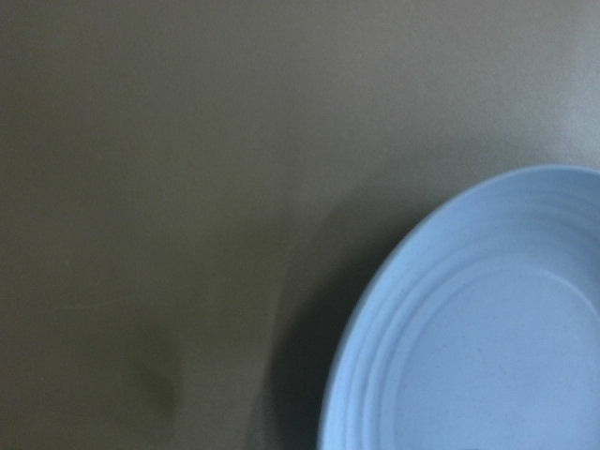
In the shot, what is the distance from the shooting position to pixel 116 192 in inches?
6.12

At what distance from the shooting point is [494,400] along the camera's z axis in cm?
19.9

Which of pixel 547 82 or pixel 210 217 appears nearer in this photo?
pixel 210 217

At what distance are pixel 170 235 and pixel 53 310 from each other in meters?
0.046

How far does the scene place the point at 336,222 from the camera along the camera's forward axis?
181 millimetres

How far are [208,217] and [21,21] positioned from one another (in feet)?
0.301

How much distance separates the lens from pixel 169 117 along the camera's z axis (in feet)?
0.530

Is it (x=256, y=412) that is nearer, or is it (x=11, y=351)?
(x=11, y=351)

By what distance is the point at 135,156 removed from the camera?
0.157 metres

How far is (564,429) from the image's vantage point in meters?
0.213

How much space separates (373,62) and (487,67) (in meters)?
0.060

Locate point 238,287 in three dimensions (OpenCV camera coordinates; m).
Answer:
(-0.024, 0.023, 0.169)

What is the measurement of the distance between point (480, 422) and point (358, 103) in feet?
0.500

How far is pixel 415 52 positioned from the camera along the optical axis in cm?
19.4

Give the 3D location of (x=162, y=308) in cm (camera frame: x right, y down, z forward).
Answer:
(-5.0, 3.0, 16.0)

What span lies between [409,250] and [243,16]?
0.366 ft

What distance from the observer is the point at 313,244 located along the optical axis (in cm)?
17.8

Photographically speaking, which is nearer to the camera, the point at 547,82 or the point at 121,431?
the point at 121,431

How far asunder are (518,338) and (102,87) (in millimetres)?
206

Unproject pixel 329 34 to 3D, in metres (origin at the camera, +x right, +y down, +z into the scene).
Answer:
(0.012, -0.081, 0.182)

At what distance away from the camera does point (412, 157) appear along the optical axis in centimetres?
19.3

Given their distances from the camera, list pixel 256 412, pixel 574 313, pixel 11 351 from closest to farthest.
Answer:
1. pixel 11 351
2. pixel 256 412
3. pixel 574 313

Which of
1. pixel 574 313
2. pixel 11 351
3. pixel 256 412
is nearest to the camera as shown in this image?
pixel 11 351
